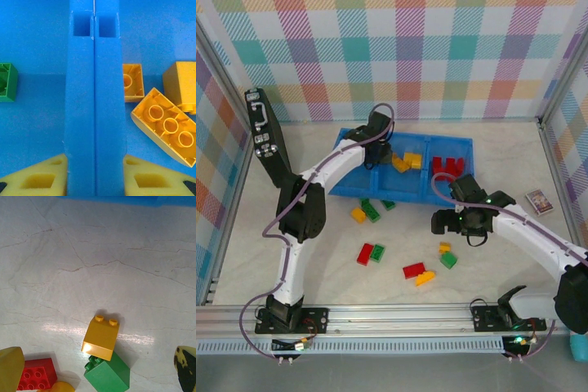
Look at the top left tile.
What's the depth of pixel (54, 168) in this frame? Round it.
about 7 centimeters

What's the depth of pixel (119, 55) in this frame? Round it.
about 7 centimeters

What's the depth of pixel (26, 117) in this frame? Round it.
about 14 centimeters

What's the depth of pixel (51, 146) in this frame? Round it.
about 14 centimeters

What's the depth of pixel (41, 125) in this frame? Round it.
about 14 centimeters

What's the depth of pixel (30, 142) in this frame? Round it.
about 14 centimeters

